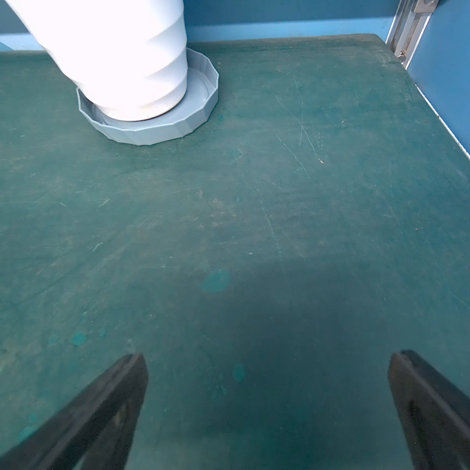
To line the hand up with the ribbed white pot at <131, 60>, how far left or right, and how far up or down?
left 10.5 cm, up 10.6 cm

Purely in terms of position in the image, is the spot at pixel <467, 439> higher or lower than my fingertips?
lower

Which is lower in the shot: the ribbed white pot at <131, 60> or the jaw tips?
the jaw tips

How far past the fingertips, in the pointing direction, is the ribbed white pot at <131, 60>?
17.2 cm

